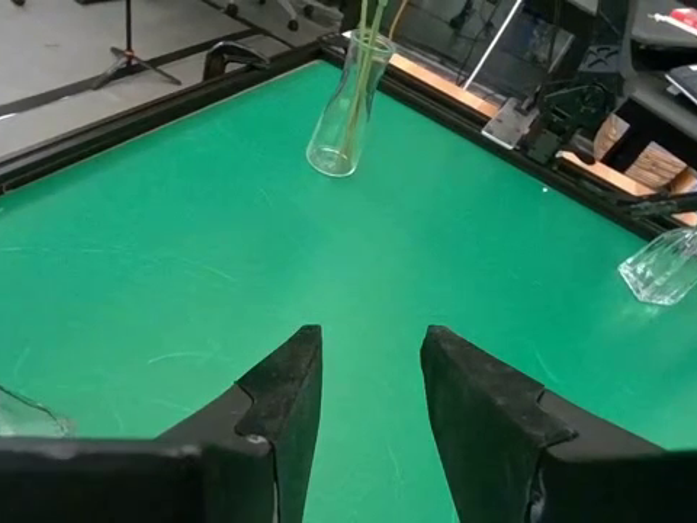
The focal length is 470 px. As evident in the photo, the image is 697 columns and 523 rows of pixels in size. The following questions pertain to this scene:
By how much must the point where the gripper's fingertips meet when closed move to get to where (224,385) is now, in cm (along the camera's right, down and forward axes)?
(-9.2, 6.9, 22.2)

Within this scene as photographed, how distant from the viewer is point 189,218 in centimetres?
43.0

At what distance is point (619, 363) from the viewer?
49.0cm

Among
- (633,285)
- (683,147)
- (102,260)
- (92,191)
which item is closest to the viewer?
(102,260)

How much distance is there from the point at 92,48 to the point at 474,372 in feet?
8.779

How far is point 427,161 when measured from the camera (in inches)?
25.35

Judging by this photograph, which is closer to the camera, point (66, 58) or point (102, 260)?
point (102, 260)

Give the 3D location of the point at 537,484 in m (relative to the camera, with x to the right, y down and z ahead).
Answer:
(0.024, 0.029, 0.062)

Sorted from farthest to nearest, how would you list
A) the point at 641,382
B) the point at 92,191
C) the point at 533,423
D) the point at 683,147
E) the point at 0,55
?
1. the point at 0,55
2. the point at 683,147
3. the point at 641,382
4. the point at 92,191
5. the point at 533,423

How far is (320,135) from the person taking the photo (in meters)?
0.537

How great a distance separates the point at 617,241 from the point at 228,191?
1.718 ft

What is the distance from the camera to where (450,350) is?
9.1cm

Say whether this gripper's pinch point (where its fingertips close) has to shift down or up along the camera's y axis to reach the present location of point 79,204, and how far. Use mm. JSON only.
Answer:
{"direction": "up", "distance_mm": 71}

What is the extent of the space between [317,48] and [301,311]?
52.4cm

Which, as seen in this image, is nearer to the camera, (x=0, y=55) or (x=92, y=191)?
(x=92, y=191)

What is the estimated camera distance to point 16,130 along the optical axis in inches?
65.97

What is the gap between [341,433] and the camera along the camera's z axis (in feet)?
1.107

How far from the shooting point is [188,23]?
8.703 ft

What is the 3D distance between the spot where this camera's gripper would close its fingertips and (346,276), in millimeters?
336

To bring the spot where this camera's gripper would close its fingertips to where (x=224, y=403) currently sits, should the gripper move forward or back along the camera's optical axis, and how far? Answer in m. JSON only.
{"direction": "back", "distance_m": 0.042}

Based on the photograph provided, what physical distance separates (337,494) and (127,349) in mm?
177

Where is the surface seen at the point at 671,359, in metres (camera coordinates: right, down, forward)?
(0.346, 0.105, 0.525)

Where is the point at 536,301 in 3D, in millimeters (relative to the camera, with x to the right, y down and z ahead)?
(200, 43, 517)

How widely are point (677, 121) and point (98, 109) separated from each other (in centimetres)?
196.5

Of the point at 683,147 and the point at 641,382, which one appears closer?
the point at 641,382

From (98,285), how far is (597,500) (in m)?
0.372

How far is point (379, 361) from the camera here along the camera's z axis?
1.286 ft
